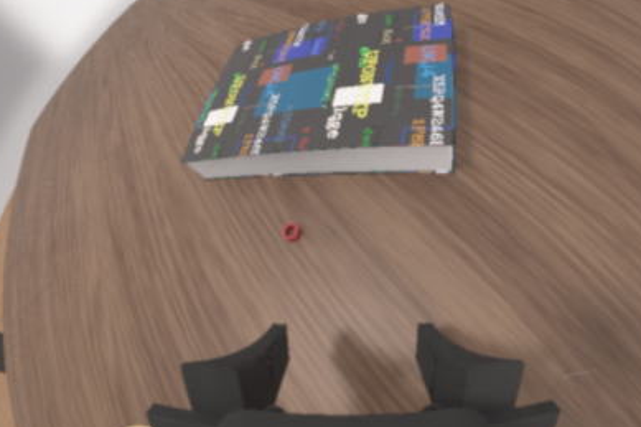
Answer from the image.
Prompt: How far does the book sit to either side of the jaws? Measure in mm.
Response: 9 millimeters left.

Prompt: The nut: how far in front of the fingers, along the direction the hand points? Measure in mm.
Response: About 65 millimeters.

Prompt: Compute the distance from the fingertips to the spot at [475, 73]. Measure in mm.
Response: About 174 millimeters.

Prompt: Determine whether the gripper is lined up with the nut to a tolerance of 20 millimeters.
Response: No.

Prompt: how about the book, up or down from the tool axis in the gripper cam?
Response: Up.

Prompt: How far ahead of your fingertips is the book, counting only the way the gripper faces? Measure in mm.
Response: About 66 millimeters.

